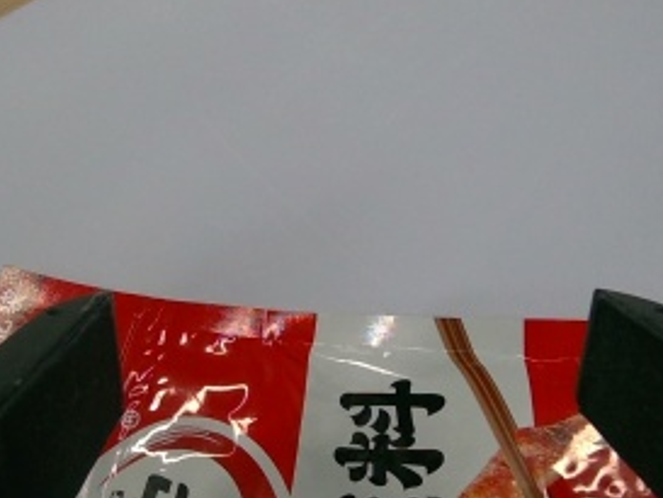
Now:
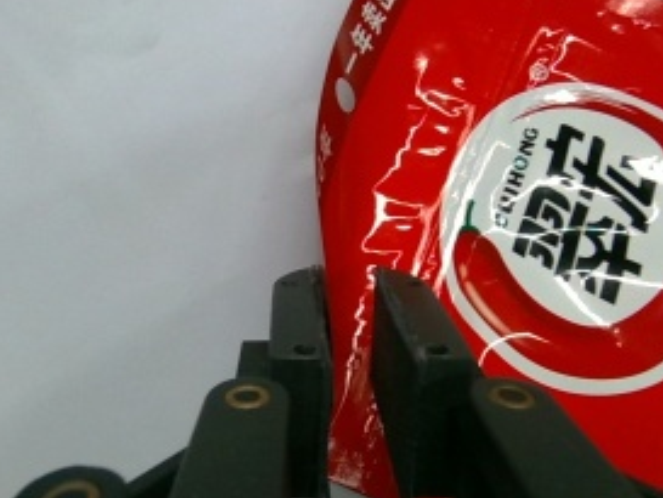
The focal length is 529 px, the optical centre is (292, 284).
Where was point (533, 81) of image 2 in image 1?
[124, 430]
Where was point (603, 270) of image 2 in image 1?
out of view
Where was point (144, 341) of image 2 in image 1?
out of view
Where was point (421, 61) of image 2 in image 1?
hidden
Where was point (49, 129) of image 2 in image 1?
out of view
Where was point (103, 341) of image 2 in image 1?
out of view
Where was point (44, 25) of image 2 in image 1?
out of view
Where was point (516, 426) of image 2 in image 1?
on the gripper
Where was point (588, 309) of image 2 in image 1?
out of view
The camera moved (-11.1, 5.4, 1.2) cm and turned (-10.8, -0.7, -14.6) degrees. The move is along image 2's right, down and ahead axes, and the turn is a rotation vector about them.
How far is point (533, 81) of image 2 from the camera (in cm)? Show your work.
In image 1: (124, 430)
Lens distortion: small
Without the rotation = (124, 430) rotated by (10.8, 0.7, 14.6) degrees = (117, 283)
Disparity in x = 117 - 533 = -416 px
Pixels from centre = 117 - 292 = -175 px
Depth = (focal length * move right - pixels from centre * move ahead) / disparity = (529 * (-11.1) - (-175) * 1.2) / (-416) = (-5871.9 - (-210)) / (-416) = -5661.9 / (-416) = 13.6 cm
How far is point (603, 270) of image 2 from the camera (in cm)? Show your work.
In image 1: out of view, so can't triangulate
Depth by eye ≈ 11.5 cm
